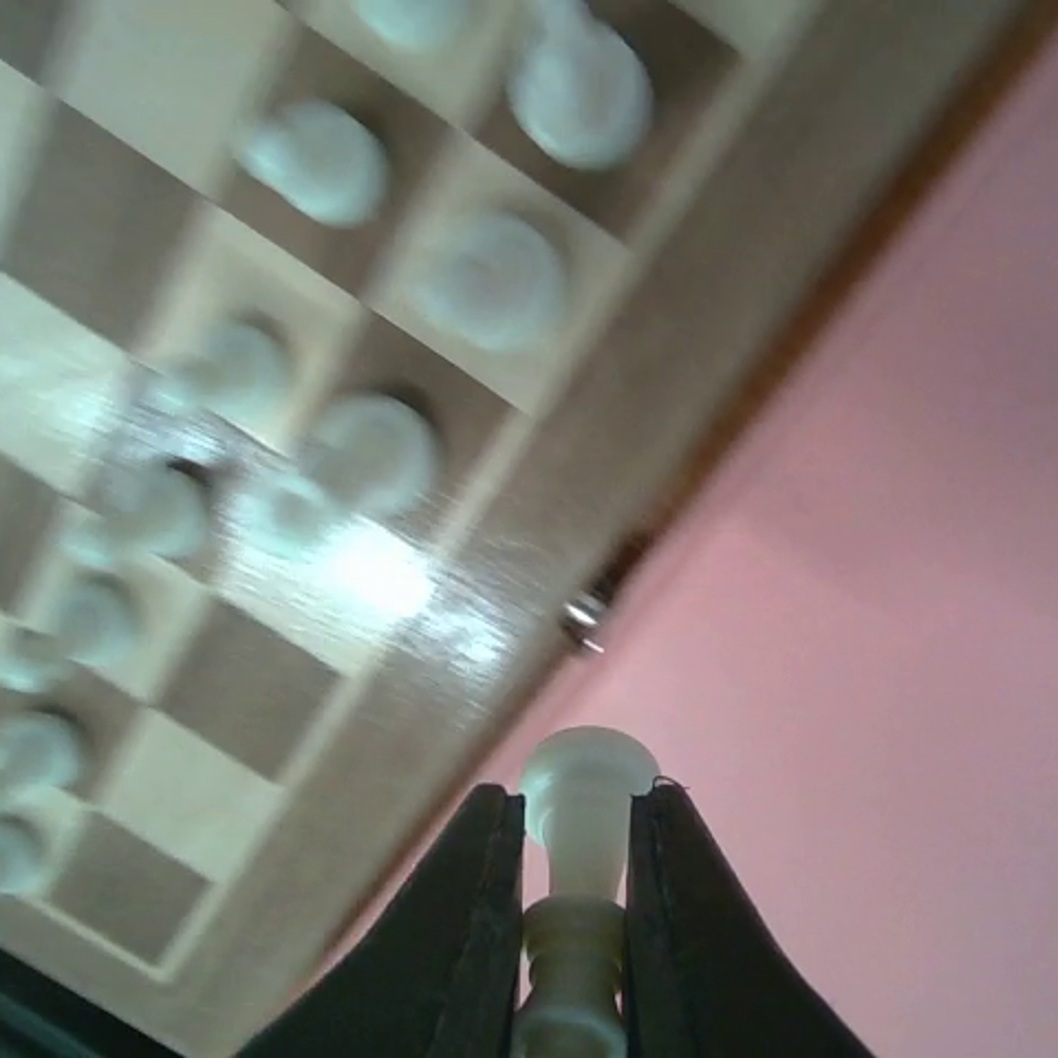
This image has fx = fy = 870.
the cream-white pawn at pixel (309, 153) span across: 1.6 centimeters
